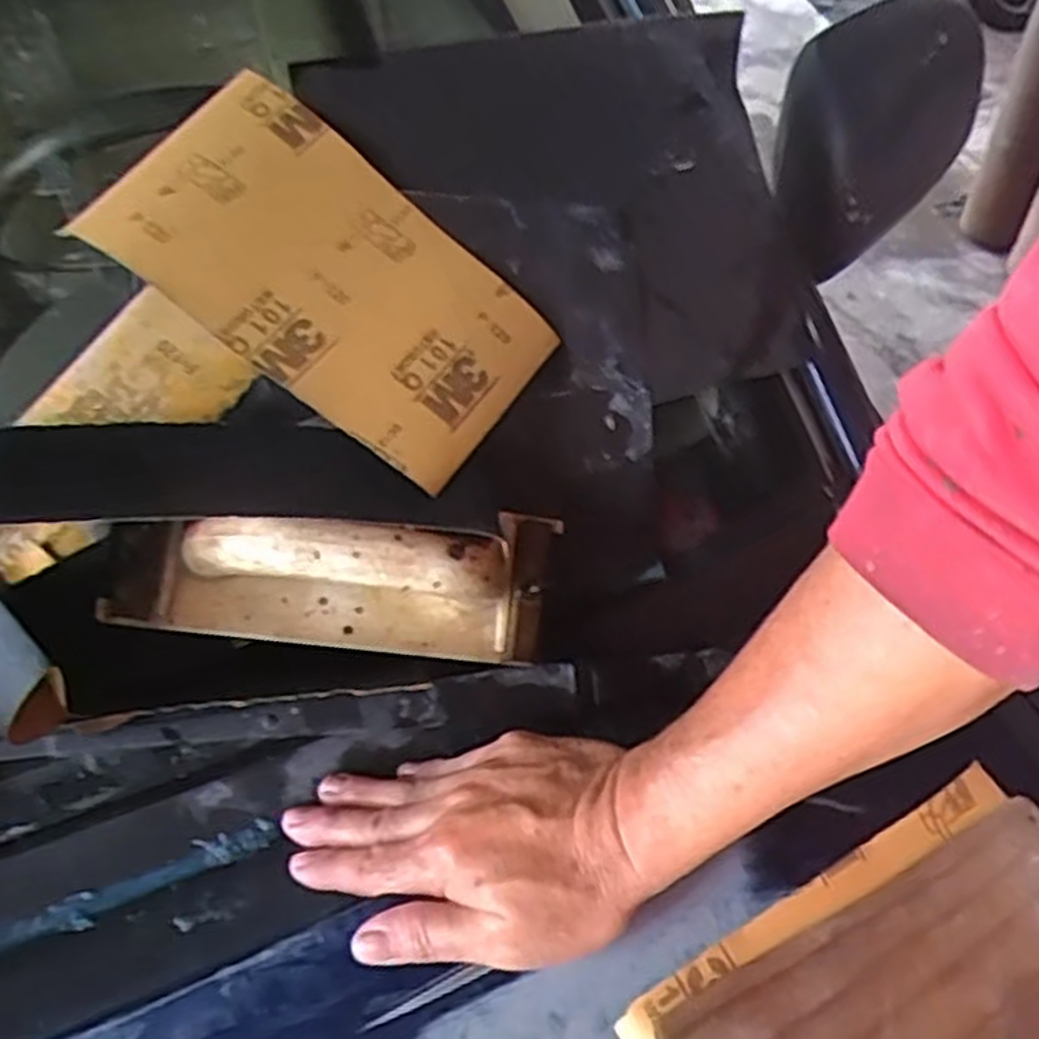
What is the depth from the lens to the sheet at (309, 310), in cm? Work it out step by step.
Edges: (155, 147), (498, 422)
Physical size across the view ≈ 23.1 cm
Size in the image = √((498 - 155)² + (422 - 147)²) = 440 px
Focal length ≈ 940 px
Depth = focal length × physical size / size in the image = 940 × 23.1 / 440 = 49.4 cm
